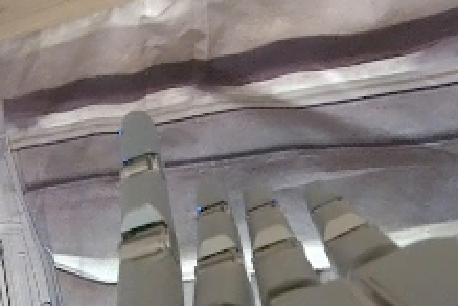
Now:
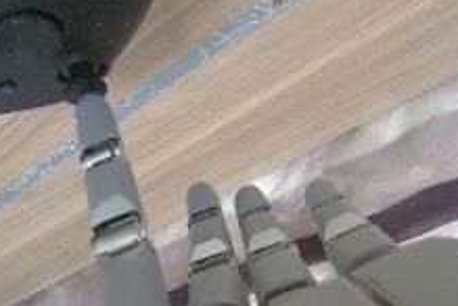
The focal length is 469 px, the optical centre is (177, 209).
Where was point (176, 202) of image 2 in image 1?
[66, 0]
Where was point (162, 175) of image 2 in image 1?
out of view
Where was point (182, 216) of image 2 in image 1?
[74, 18]
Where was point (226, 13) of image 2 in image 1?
out of view
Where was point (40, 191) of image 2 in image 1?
out of view
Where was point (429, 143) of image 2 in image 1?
out of view
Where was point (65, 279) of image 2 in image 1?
out of view
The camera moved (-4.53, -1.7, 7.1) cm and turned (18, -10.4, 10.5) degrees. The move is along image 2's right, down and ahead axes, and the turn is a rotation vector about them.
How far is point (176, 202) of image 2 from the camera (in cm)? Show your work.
In image 1: (66, 0)
Lens distortion: small, but non-square pixels can throw off triangulation
Depth by eye ≈ 52.2 cm
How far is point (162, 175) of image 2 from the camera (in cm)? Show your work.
In image 1: out of view, so can't triangulate
Depth by eye ≈ 43.7 cm
